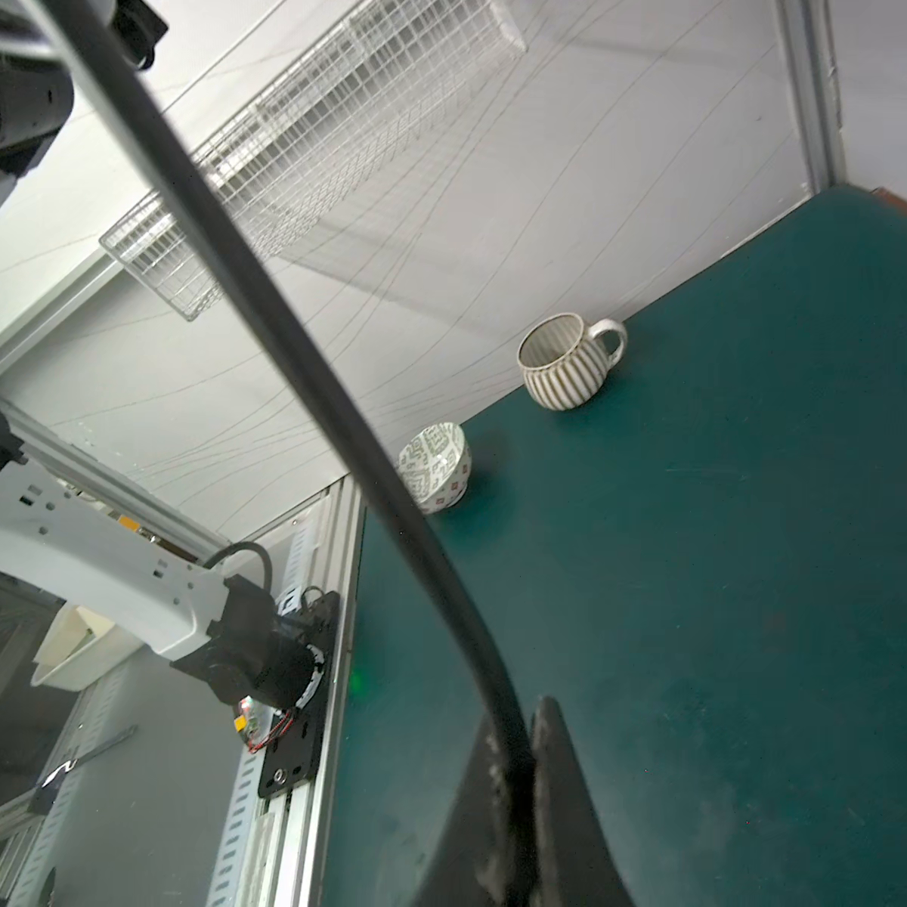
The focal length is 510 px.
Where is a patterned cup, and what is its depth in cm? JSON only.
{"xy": [564, 363], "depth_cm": 57.9}
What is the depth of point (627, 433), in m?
0.56
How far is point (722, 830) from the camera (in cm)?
31.4
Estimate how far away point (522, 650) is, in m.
0.47
